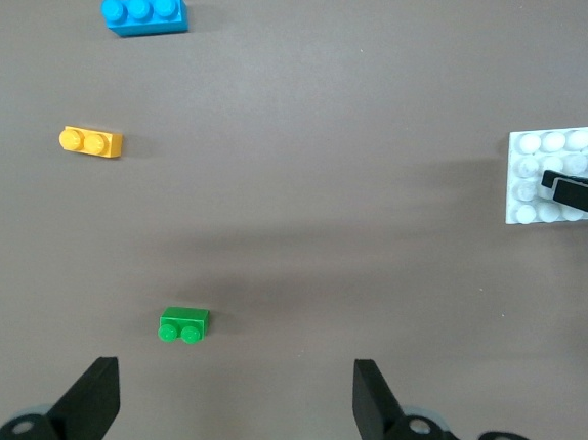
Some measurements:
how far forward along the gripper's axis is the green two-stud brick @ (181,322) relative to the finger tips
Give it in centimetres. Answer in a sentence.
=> Counting only the direction the gripper points, the green two-stud brick @ (181,322) is ahead of the jaw tips by 38.2cm.
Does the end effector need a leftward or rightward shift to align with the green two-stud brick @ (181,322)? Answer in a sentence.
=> In the photo, the green two-stud brick @ (181,322) is found to the left of the gripper.
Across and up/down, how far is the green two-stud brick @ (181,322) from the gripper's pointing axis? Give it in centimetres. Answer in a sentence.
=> To line the gripper up with the green two-stud brick @ (181,322) in its own frame, it should move 10.5cm left and 12.0cm down.
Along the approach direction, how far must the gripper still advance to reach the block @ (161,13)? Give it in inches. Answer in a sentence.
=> The approach-axis offset between the TCP and the block @ (161,13) is 13.0in.
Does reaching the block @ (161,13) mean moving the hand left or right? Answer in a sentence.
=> To bring the tool in line with the block @ (161,13), nudge it left.
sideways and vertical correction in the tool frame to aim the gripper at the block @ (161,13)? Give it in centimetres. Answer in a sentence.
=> The sideways and vertical offset from the gripper's axis to the block @ (161,13) is 11.2cm left and 27.7cm up.
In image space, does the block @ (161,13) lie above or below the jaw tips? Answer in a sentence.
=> In the photo, the block @ (161,13) is above the jaw tips.
